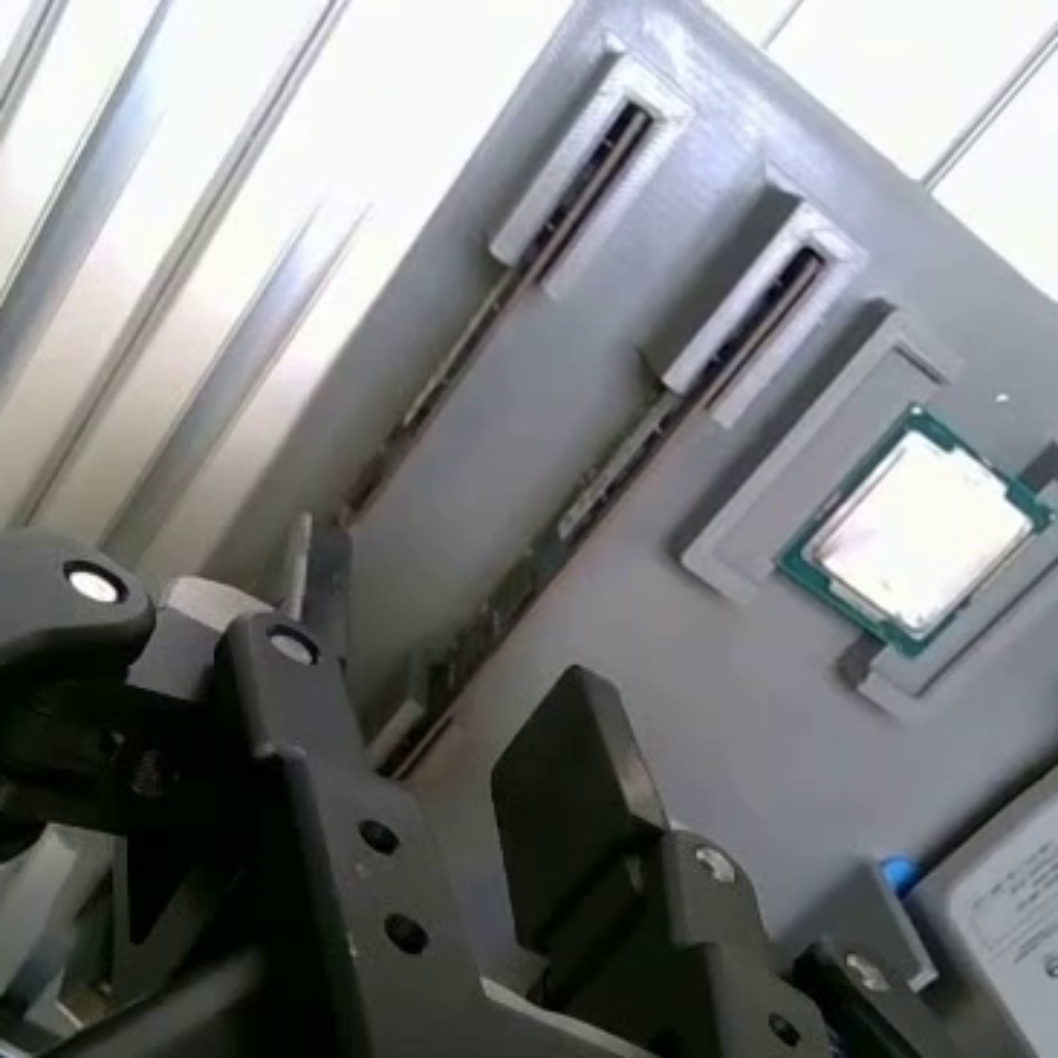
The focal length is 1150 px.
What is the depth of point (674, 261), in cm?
20.2
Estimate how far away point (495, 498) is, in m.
0.224
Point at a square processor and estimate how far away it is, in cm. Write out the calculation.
Position in the image: (923, 527)
Endpoints: (845, 615), (983, 462)
Size in the image = √((983 − 845)² + (615 − 462)²) = 206 px
Physical size ≈ 3.6 cm
Depth = focal length × physical size / size in the image = 1150 × 3.6 / 206 = 20.1 cm
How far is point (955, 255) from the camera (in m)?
0.199
